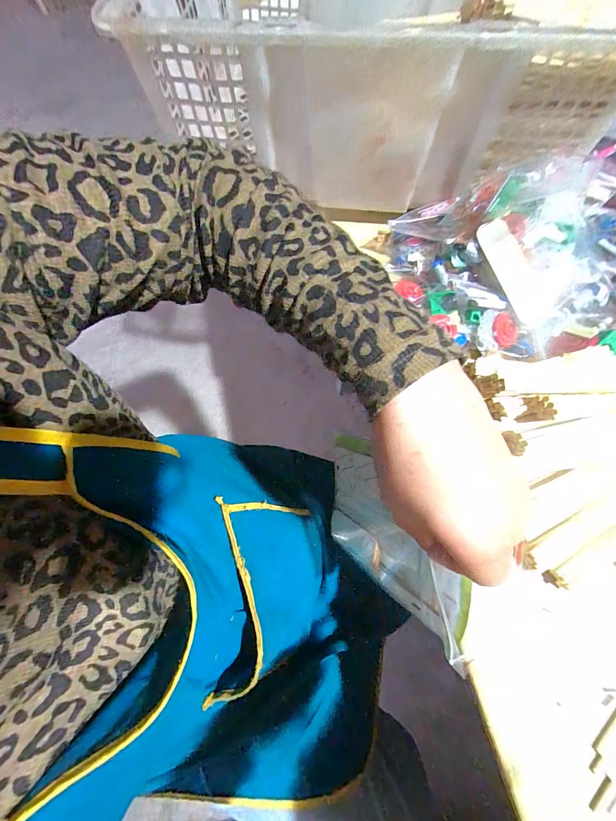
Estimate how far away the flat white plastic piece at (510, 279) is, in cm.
31.6
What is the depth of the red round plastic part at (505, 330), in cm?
31.3
